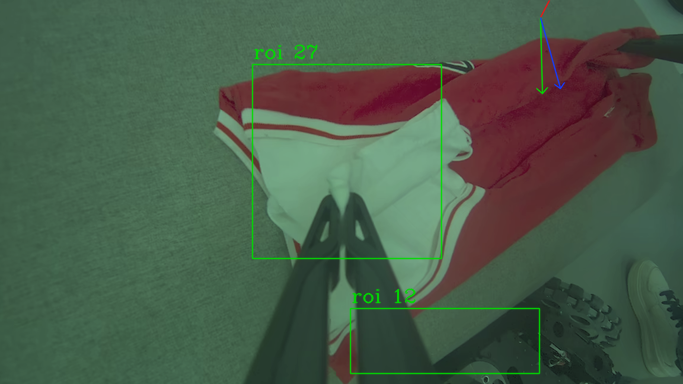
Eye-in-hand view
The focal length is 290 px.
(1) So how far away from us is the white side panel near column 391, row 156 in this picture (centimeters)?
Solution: 16.8 cm
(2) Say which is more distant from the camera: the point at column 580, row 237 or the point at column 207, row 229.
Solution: the point at column 580, row 237
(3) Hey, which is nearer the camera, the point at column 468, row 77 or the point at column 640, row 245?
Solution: the point at column 468, row 77
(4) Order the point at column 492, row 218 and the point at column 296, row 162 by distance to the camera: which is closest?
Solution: the point at column 296, row 162
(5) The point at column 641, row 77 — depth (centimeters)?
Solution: 30.0 cm
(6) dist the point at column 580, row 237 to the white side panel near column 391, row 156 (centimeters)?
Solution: 25.4 cm
